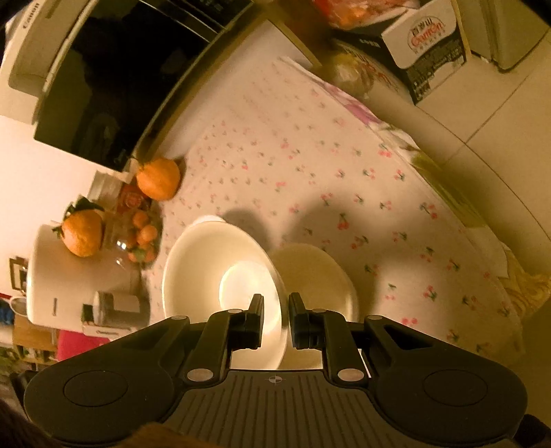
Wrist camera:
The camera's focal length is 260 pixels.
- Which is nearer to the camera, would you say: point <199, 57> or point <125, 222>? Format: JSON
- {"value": "point <199, 57>"}
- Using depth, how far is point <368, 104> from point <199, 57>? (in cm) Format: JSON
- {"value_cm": 48.1}
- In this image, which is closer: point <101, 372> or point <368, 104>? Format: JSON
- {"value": "point <101, 372>"}
